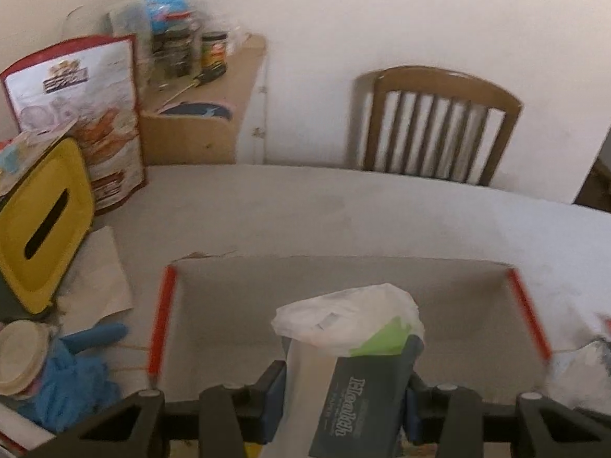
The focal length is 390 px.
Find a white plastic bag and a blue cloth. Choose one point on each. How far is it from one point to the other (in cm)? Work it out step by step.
White plastic bag: at (370, 320), depth ≈ 15.9 cm
Blue cloth: at (77, 388), depth ≈ 25.8 cm
Offset in the image plane ≈ 24.2 cm
Depth offset = 25.8 - 15.9 = 9.9 cm
Straight-line distance = √(offset in the image plane² + depth offset²) = √(24.2² + 9.9²) = 26.1 cm
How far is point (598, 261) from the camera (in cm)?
51.1
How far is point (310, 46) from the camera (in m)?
0.955
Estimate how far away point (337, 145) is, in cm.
120.5
